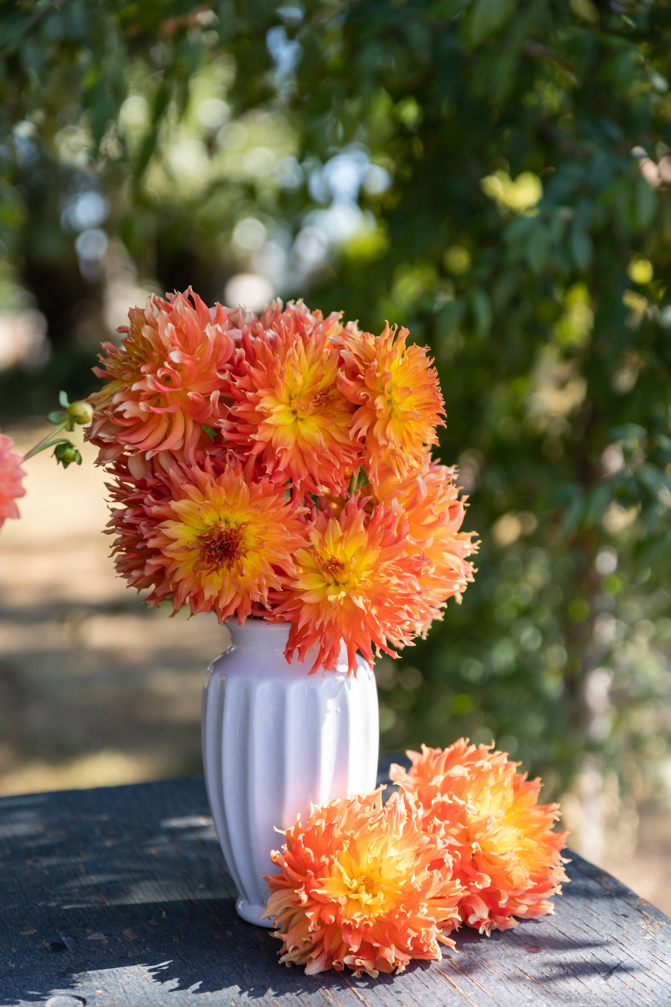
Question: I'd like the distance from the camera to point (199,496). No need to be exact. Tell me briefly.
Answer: It's about 1043 mm away.

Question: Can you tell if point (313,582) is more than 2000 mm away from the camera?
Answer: Nope.

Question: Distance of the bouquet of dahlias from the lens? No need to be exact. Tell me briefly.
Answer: The bouquet of dahlias sits about 1061 mm away.

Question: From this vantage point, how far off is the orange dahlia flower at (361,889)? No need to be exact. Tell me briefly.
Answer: It's roughly 1049 mm from the lens.

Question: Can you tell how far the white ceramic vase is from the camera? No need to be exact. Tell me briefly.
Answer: I'd estimate 1115 mm.

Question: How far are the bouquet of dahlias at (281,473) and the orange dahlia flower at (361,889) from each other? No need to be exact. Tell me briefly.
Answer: Looks like 304 mm.

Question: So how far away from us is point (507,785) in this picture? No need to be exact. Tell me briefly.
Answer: Around 1165 mm.

